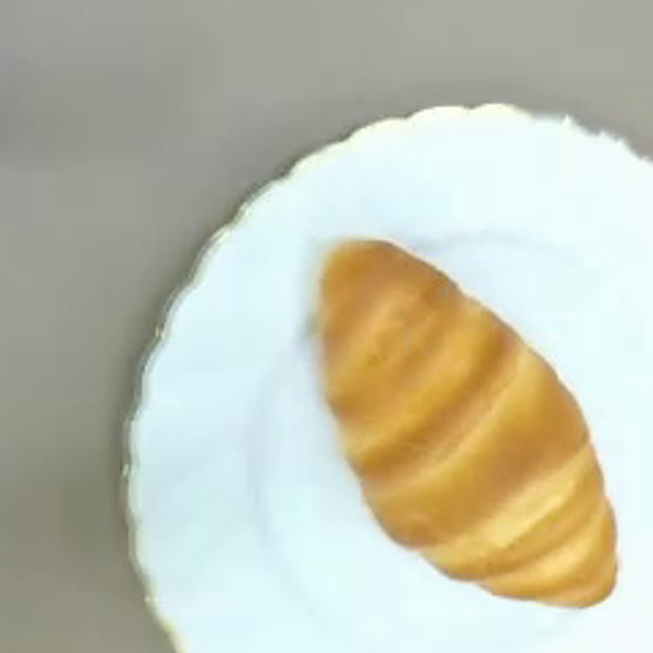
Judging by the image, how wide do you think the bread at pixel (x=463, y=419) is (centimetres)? It measures about 6.8 centimetres.
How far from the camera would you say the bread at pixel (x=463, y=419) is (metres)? It's 0.274 metres away.
